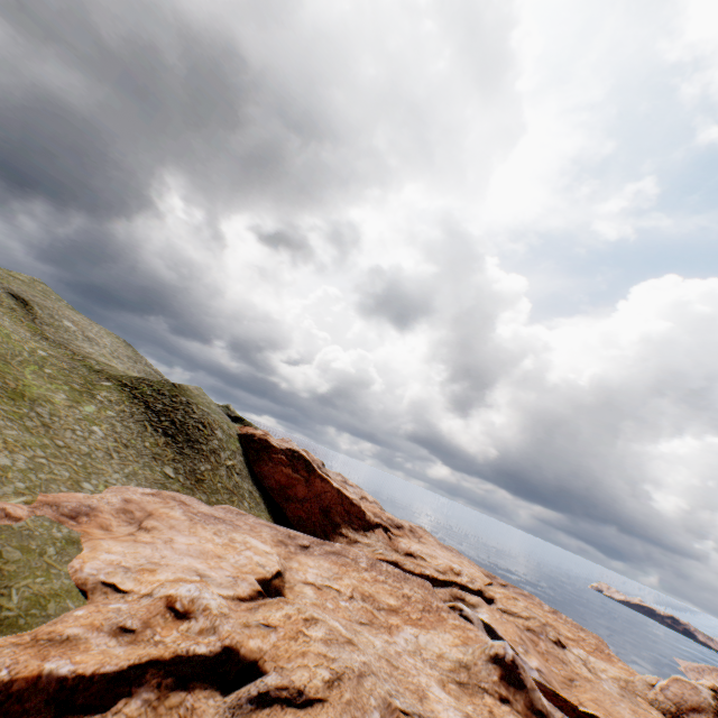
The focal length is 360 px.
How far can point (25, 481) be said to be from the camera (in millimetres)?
22125

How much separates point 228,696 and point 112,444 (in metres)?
26.0

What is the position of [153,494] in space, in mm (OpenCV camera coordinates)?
(-16737, 10991, 29188)

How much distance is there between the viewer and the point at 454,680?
2516cm

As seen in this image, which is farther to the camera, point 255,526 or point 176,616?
point 255,526

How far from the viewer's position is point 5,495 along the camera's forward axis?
20.3 m

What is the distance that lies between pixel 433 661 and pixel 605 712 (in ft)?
61.0

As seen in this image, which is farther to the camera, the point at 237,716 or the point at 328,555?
the point at 328,555

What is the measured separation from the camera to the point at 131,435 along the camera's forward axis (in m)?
36.8

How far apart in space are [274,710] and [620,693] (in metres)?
48.0

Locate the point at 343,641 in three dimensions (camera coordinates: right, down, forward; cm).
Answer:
(-83, 1539, 1958)

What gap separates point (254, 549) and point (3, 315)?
4824 cm

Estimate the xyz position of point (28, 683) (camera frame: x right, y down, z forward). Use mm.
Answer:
(-11835, 11634, 12859)

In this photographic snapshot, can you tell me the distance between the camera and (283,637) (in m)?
18.1

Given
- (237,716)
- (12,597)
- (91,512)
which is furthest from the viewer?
(91,512)

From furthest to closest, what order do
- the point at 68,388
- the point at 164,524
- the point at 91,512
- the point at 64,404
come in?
the point at 68,388, the point at 64,404, the point at 164,524, the point at 91,512

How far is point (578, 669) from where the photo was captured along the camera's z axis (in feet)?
132

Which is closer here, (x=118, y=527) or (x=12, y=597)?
(x=12, y=597)

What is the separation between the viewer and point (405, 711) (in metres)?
17.7

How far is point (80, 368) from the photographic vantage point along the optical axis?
44500 millimetres

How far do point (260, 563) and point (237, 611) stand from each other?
6803mm

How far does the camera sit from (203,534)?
27.7m

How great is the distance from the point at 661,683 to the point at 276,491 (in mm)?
56491
